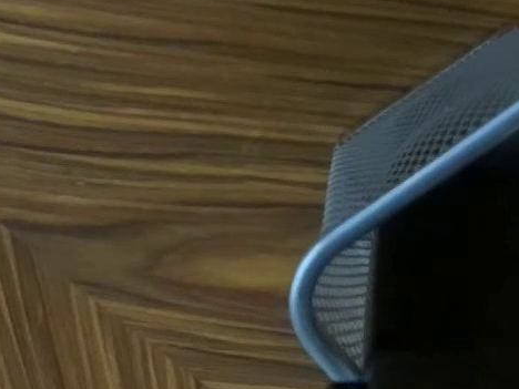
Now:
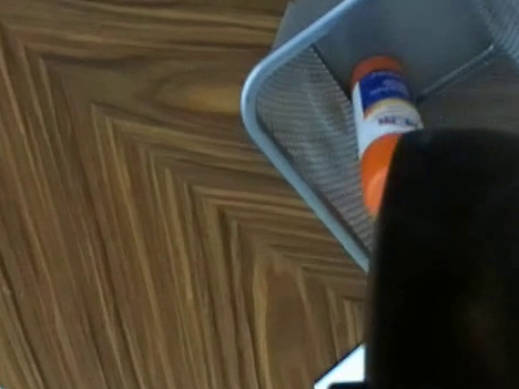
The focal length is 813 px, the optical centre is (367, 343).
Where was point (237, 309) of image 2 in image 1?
out of view
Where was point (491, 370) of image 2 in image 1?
moved
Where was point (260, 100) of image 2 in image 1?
[315, 297]
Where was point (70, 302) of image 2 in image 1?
out of view
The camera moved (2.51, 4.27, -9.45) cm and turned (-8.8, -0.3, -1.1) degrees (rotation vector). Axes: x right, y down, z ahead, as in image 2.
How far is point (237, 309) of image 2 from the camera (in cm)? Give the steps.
Match in image 1: out of view, so can't triangulate
Estimated depth ≈ 44.5 cm
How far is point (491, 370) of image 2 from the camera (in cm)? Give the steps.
Match in image 1: it moved, so can't triangulate
Estimated depth ≈ 15.6 cm
